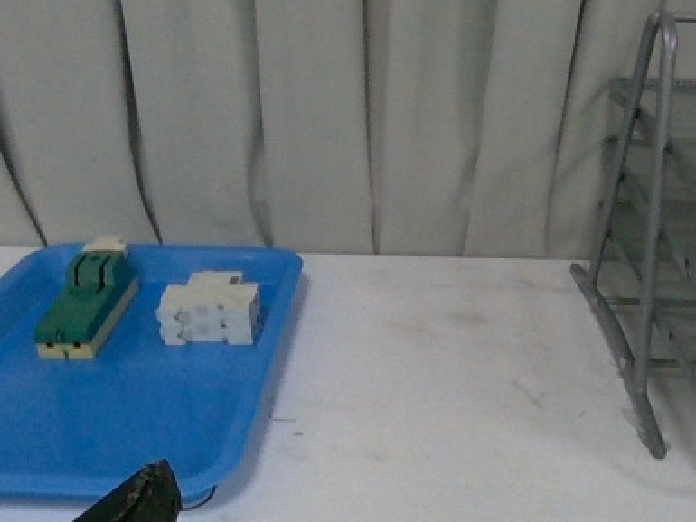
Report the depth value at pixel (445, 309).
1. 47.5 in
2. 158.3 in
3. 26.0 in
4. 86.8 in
3
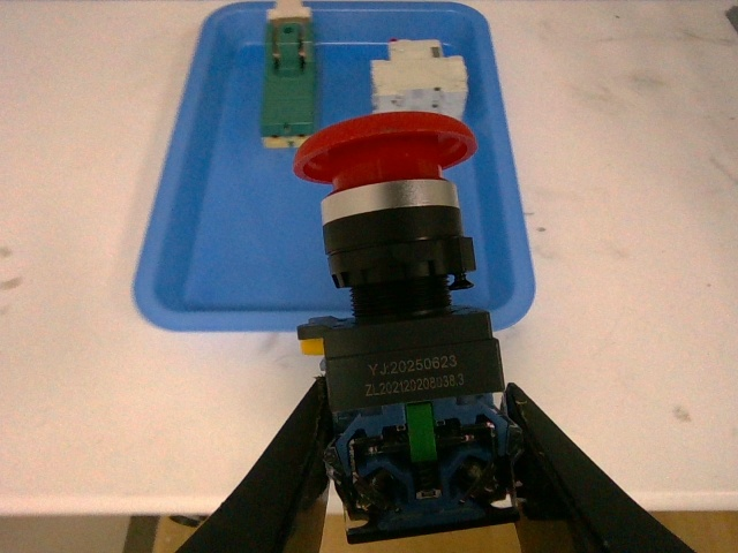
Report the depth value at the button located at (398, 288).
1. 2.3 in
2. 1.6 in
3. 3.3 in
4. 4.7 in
3
